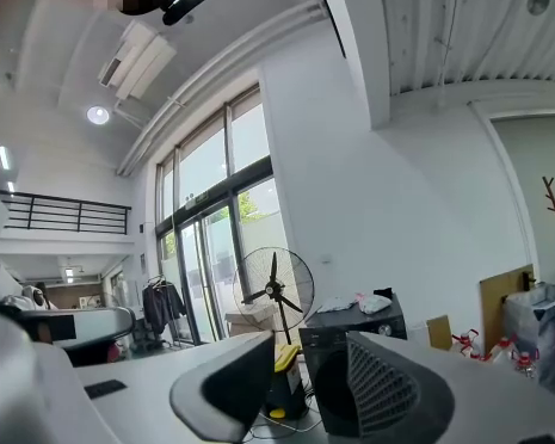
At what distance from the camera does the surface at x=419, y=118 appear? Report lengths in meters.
1.659

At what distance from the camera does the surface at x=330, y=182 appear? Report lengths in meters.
2.161

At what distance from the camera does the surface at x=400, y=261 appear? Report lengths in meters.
1.615

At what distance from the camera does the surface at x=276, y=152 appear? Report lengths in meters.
2.663

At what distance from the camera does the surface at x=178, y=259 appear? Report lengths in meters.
4.310

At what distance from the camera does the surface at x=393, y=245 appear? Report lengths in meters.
1.681

